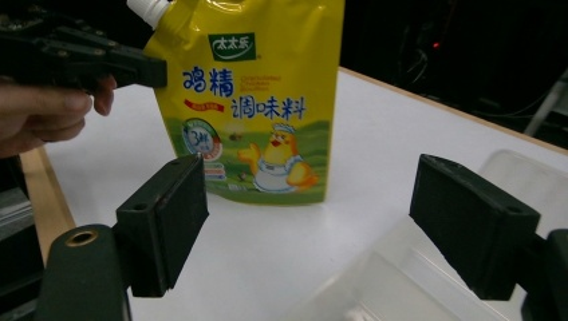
1. The surface at [94, 221] or the surface at [417, 292], which one's closer?
surface at [417, 292]
2. Between the surface at [51, 175] and the surface at [102, 138], how much farther out is the latter in cm? Digits only.
5.9
3. depth of the surface at [533, 258]
Answer in cm. Digits only.
6.4
4. Which would the camera see as farther away: the surface at [449, 154] or the surface at [275, 183]?
surface at [449, 154]
